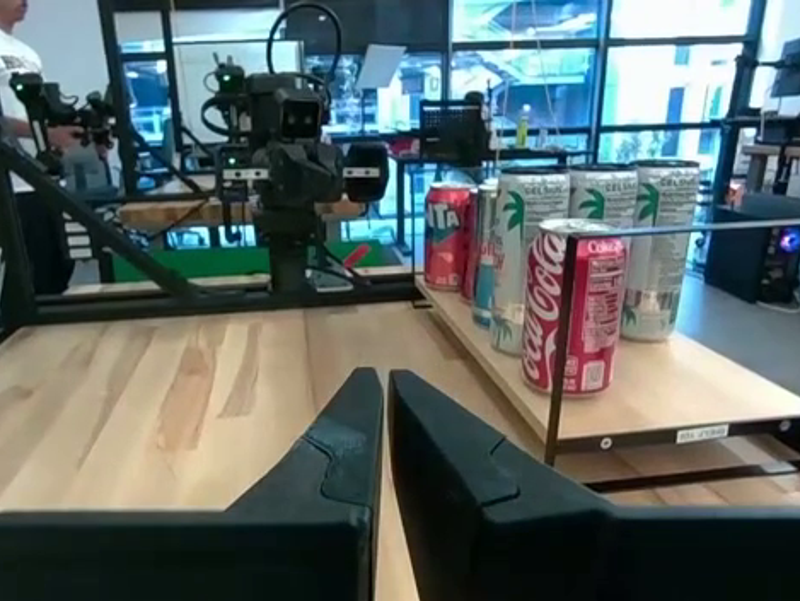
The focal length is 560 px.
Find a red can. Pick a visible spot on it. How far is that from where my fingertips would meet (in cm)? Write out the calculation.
Where the fingertips would meet: at (394, 396), depth: about 10.9 cm
Red can: at (449, 198), depth: about 62.6 cm
Forward = object depth - fingertip depth = 62.6 - 10.9 = 51.7 cm
Right of the fingertips: about 11.2 cm
Down from the fingertips: about -13.4 cm
Straight-line distance = sqrt(forward^2 + right^2 + down^2) = sqrt(51.7^2 + 11.2^2 + (-13.4)^2) = 54.6 cm
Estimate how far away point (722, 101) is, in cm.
376.0
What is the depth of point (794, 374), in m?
2.080
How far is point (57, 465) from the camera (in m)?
0.393
